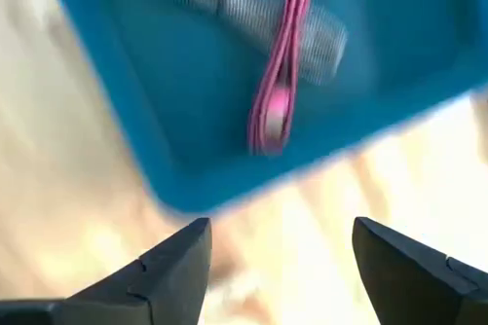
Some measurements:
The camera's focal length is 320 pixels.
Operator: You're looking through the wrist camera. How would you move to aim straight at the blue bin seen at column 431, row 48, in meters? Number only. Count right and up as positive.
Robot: 0.116, 0.063
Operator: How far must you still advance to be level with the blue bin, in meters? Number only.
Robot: 0.151
